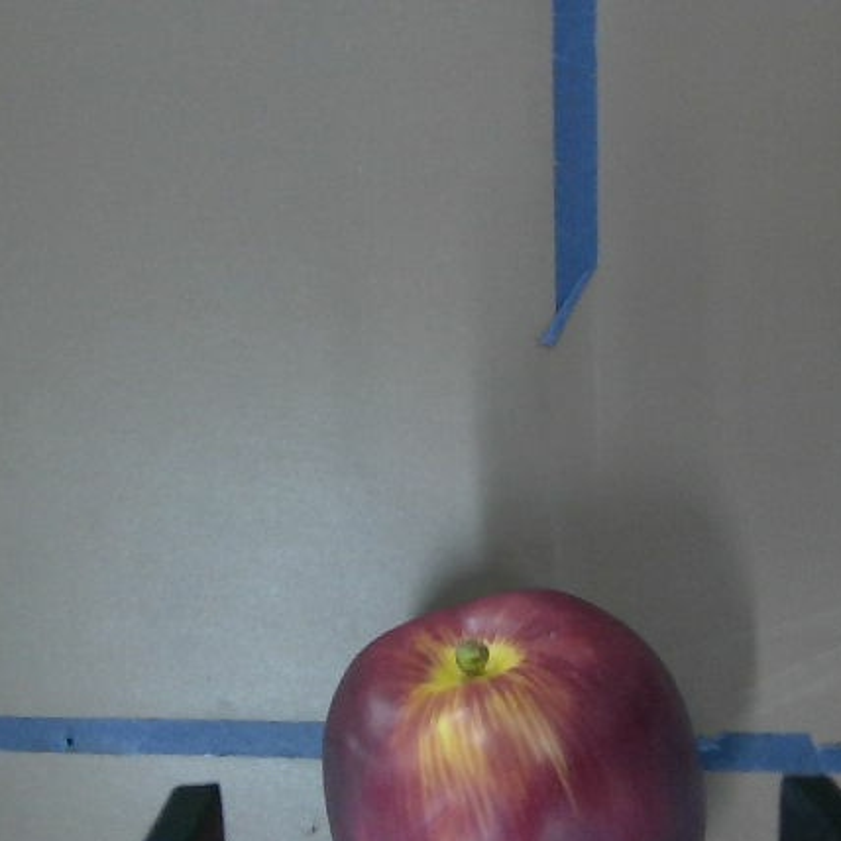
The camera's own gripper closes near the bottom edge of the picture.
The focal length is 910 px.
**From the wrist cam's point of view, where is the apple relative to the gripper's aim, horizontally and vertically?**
right by 0.3 cm and up by 0.4 cm

